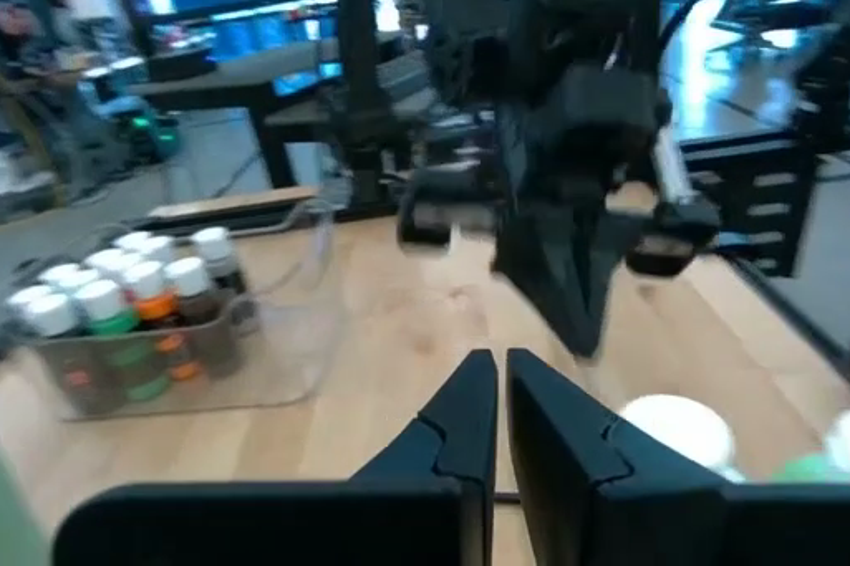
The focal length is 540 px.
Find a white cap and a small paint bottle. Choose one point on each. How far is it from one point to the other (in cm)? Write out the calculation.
White cap: at (52, 318), depth ≈ 39.2 cm
Small paint bottle: at (154, 298), depth ≈ 42.7 cm
Offset in the image plane ≈ 5.9 cm
Depth offset = 42.7 - 39.2 = 3.5 cm
Straight-line distance = sqrt(offset in the image plane^2 + depth offset^2) = sqrt(5.9^2 + 3.5^2) = 6.9 cm
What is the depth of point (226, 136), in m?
4.897
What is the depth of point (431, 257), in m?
0.596
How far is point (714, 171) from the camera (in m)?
0.697
